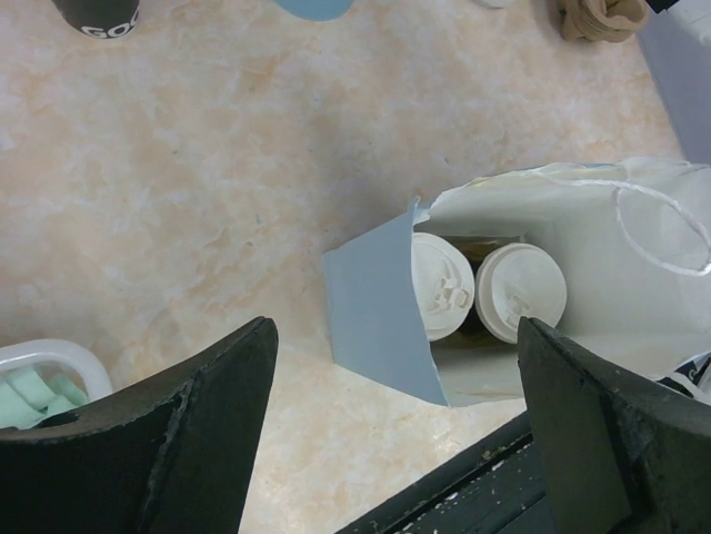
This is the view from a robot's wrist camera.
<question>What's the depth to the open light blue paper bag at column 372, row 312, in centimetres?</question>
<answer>34.0</answer>
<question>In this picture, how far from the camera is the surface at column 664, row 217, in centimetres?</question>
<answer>32.7</answer>
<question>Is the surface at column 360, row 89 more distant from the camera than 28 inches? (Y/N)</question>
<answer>N</answer>
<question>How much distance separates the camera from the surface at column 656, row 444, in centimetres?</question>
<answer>6.6</answer>
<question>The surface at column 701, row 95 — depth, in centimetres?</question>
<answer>66.9</answer>
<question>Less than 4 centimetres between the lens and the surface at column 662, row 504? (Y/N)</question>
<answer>N</answer>
